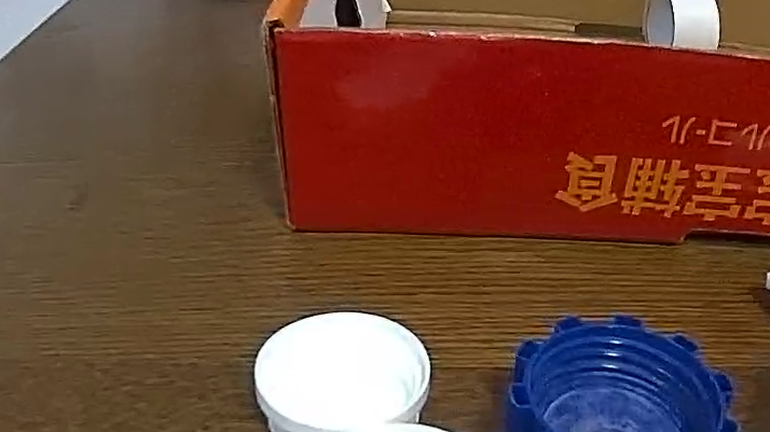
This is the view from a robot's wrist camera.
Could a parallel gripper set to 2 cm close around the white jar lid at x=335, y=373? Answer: no
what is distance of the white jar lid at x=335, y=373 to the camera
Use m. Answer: approx. 0.188 m
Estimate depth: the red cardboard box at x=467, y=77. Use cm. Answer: approx. 22.2 cm
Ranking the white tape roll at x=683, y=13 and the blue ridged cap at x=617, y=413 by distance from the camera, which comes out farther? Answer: the white tape roll
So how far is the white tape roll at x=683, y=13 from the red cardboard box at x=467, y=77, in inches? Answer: approx. 8.0 in
